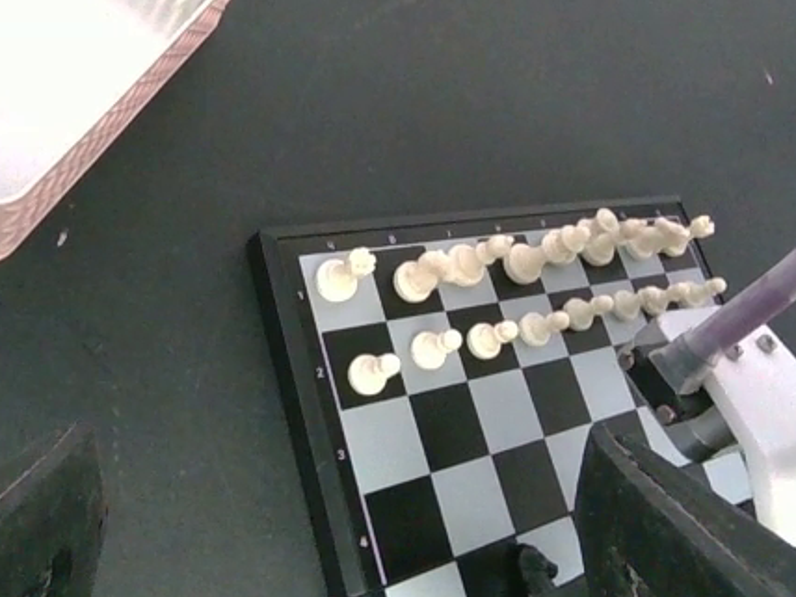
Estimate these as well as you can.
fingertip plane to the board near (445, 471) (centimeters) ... 14.8
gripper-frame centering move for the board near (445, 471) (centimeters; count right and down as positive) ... (3.9, 14.5)
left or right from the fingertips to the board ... right
